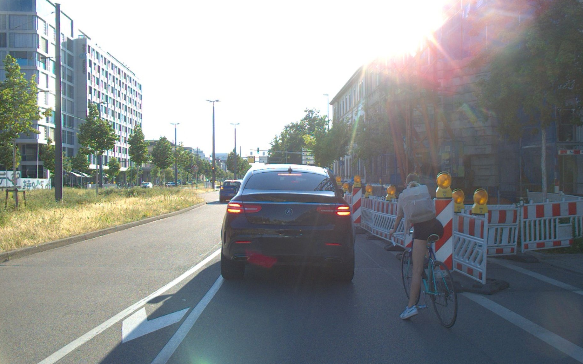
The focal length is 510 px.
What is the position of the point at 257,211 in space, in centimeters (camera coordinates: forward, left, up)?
(701, 46, -38)

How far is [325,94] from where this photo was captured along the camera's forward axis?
5490 centimetres

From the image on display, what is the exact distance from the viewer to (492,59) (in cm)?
1171

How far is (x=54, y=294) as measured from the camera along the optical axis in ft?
21.6

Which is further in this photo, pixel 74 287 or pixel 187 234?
pixel 187 234

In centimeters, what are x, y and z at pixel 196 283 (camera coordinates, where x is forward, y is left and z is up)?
(758, 139, -143)

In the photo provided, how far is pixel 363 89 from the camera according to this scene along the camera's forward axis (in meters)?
52.4

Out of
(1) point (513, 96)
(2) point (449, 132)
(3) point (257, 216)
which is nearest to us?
(3) point (257, 216)

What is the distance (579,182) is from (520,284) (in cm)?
1072

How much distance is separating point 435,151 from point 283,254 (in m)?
9.30

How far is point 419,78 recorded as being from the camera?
575 inches

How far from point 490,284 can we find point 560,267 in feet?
10.1

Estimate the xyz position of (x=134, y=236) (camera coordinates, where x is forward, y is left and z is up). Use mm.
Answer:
(13339, 4047, -1345)

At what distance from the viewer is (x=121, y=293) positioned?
6.85 meters

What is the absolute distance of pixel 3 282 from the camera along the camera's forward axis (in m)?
7.50

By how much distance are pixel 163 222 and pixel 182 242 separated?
5.72 m

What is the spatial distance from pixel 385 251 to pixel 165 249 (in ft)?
15.5

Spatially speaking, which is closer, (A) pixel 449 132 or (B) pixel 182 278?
(B) pixel 182 278

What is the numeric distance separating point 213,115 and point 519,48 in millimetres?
64600

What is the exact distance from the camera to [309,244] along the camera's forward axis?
6940 mm

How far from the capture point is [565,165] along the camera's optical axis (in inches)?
697

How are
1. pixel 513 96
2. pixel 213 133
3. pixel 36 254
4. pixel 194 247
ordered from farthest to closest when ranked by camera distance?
pixel 213 133 → pixel 513 96 → pixel 194 247 → pixel 36 254

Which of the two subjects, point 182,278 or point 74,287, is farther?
point 182,278
